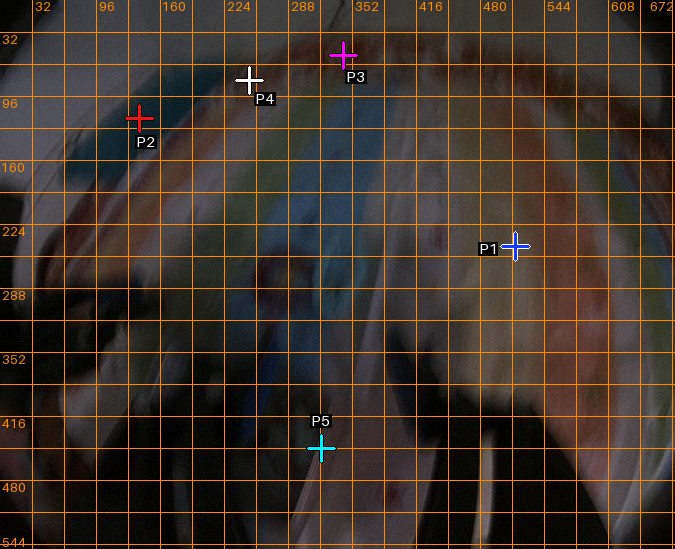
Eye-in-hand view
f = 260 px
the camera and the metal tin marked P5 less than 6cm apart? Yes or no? no
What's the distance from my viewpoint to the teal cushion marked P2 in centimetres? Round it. 50cm
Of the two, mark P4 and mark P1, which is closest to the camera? mark P1
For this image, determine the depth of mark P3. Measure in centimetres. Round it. 59cm
